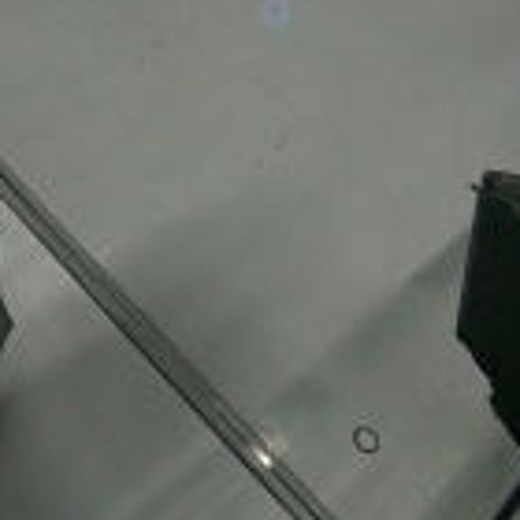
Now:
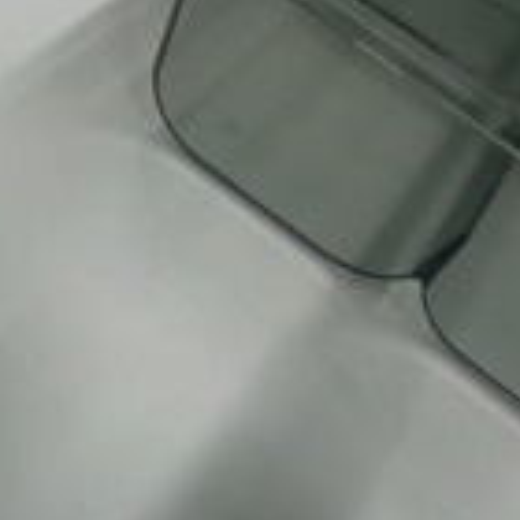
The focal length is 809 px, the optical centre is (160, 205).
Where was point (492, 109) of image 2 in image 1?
moved
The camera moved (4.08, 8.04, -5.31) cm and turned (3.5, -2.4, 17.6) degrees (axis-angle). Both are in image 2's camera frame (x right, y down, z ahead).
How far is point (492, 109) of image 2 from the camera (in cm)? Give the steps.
In image 1: it moved, so can't triangulate
Depth by eye ~ 11.5 cm
